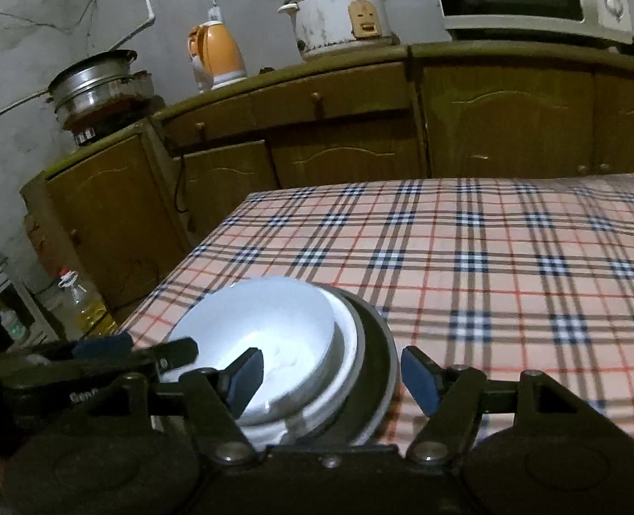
The photo places pixel (149,253) at a depth of 107 cm.
Of the two, pixel (389,412) and pixel (246,170), the farther is pixel (246,170).
The photo places pixel (219,241) at a depth of 53 cm.
In camera coordinates, pixel (159,315) has a depth of 39 cm.
